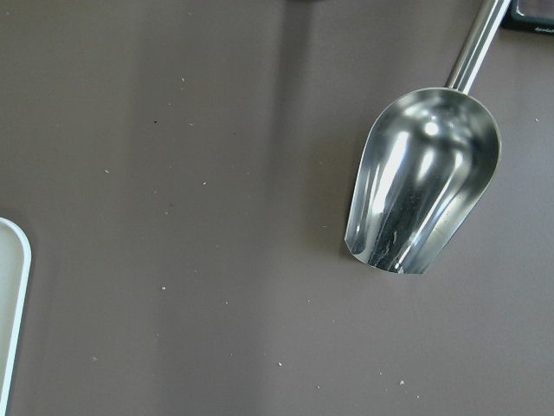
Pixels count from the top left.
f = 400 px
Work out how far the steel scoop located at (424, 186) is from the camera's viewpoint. roughly 0.310 m
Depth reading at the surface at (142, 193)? roughly 0.345 m
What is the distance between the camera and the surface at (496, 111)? roughly 0.335 m
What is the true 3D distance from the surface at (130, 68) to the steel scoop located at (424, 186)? roughly 0.267 m
